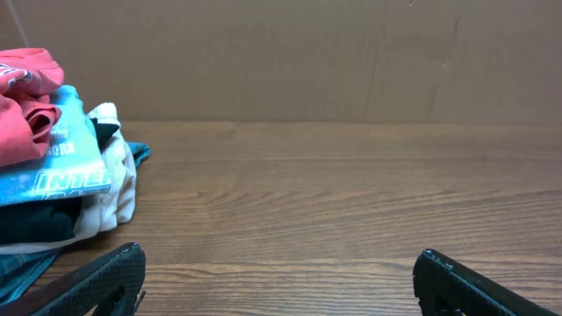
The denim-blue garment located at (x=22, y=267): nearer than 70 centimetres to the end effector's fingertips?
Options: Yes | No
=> Yes
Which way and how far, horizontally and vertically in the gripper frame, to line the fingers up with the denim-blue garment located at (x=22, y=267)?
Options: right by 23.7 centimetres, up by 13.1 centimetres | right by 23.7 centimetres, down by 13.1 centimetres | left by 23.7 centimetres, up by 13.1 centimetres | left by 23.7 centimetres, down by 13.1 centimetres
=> left by 23.7 centimetres, down by 13.1 centimetres
